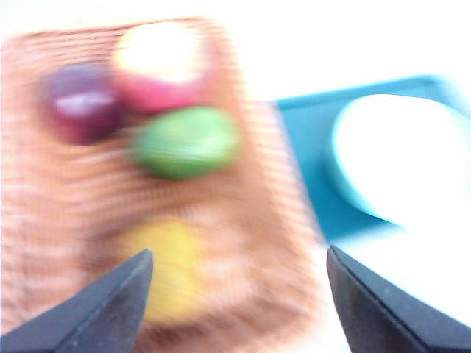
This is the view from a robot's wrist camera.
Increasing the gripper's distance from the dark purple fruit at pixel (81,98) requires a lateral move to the right.
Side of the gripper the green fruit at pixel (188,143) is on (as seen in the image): left
